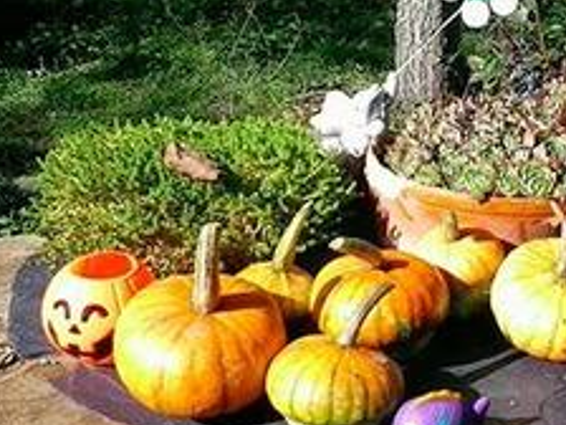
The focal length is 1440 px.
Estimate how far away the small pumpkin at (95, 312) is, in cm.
211.9
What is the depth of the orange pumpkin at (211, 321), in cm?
199.7
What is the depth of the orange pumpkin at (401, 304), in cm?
213.3
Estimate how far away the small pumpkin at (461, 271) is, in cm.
229.1
